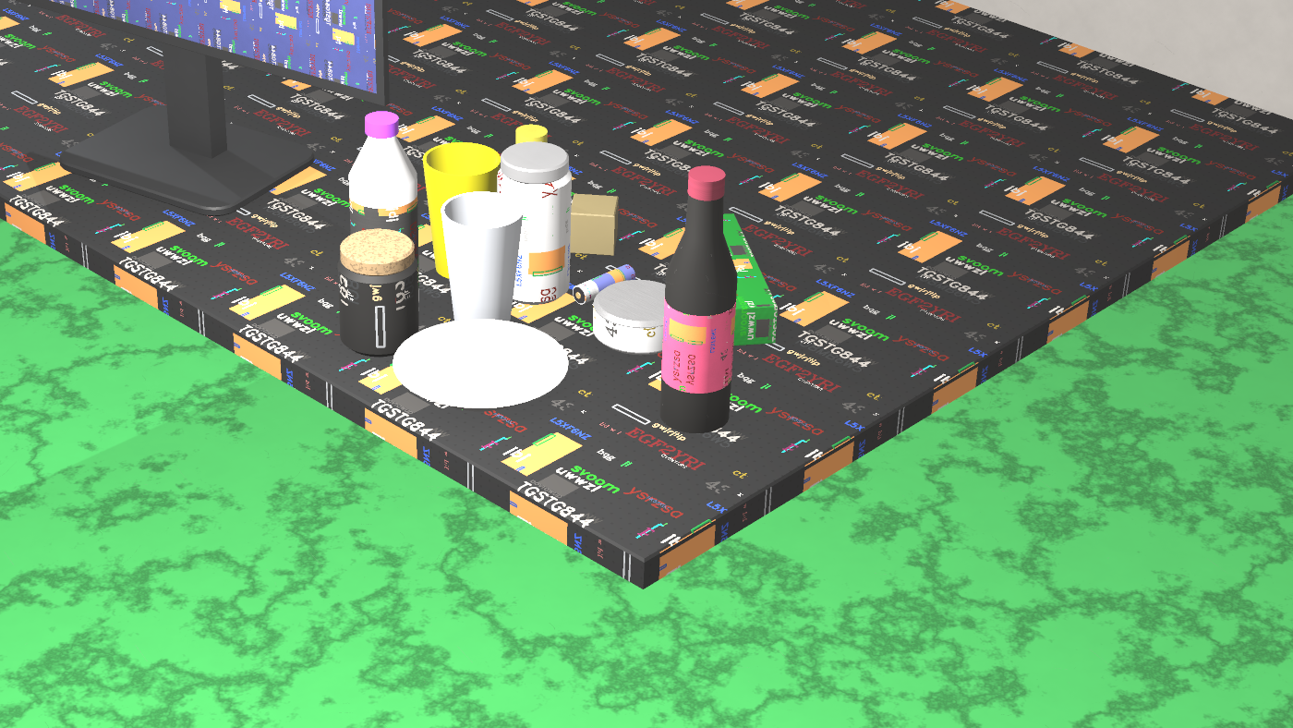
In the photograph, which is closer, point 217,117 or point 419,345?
point 419,345

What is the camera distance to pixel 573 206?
229.7 cm

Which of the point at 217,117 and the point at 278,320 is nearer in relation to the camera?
the point at 278,320

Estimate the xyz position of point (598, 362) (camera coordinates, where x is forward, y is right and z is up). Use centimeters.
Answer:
(213.1, -4.3, 0.1)

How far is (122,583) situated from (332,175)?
0.80 meters

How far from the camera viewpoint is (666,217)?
7.805 ft

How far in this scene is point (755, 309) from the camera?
7.047 ft

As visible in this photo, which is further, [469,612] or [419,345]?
[469,612]

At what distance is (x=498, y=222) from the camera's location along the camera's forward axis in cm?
217.2

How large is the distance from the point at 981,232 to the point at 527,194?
1.619ft

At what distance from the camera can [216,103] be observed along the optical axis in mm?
2417

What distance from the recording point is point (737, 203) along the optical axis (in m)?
2.41

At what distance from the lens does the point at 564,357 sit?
209.3cm

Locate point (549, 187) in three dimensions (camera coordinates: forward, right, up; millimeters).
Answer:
(2155, -88, 160)

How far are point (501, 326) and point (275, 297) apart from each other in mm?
228

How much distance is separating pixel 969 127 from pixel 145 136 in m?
0.88

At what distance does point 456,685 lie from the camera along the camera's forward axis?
2.84 metres
